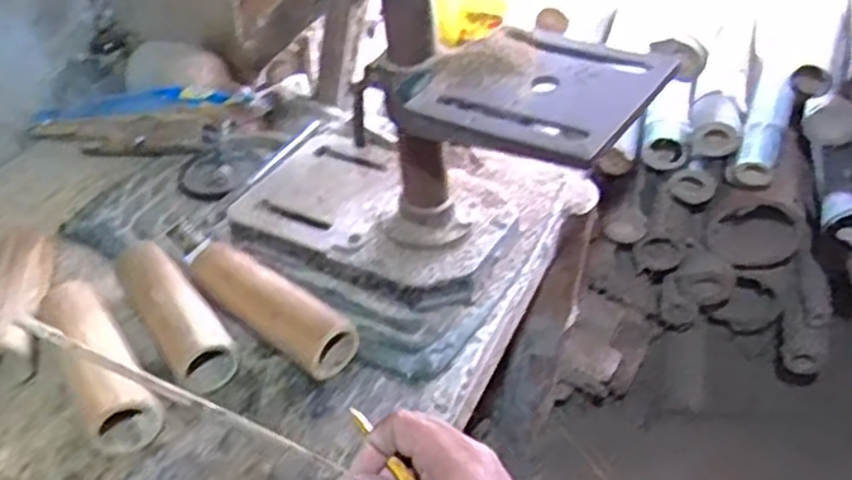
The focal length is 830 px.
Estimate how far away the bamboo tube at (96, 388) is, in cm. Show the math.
Edges: (64, 282), (139, 450)
Real size ≈ 15.9 cm
Size in the image = √((139 - 64)² + (450 - 282)²) = 184 px
Depth = focal length × real size / size in the image = 830 × 15.9 / 184 = 71.7 cm
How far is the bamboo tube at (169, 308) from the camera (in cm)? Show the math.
Edges: (128, 245), (222, 386)
Real size ≈ 15.6 cm
Size in the image = √((222 - 128)² + (386 - 245)²) = 169 px
Depth = focal length × real size / size in the image = 830 × 15.6 / 169 = 76.6 cm
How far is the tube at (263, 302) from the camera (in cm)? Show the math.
Edges: (201, 250), (348, 363)
Real size ≈ 17.2 cm
Size in the image = √((348 - 201)² + (363 - 250)²) = 185 px
Depth = focal length × real size / size in the image = 830 × 17.2 / 185 = 77.2 cm
